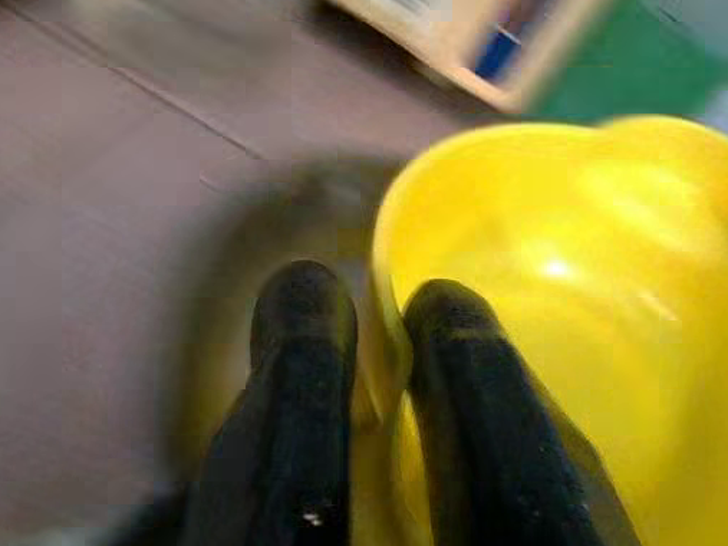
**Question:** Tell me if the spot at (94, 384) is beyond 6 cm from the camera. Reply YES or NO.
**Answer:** YES

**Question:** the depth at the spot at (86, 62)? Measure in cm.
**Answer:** 19.7 cm.

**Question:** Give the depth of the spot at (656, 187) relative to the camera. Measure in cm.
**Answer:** Approximately 16.3 cm.

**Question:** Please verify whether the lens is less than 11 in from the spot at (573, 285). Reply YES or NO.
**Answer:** YES

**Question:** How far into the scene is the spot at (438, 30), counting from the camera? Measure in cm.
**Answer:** It's 23.4 cm away.

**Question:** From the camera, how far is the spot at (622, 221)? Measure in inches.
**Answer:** Approximately 6.5 in.

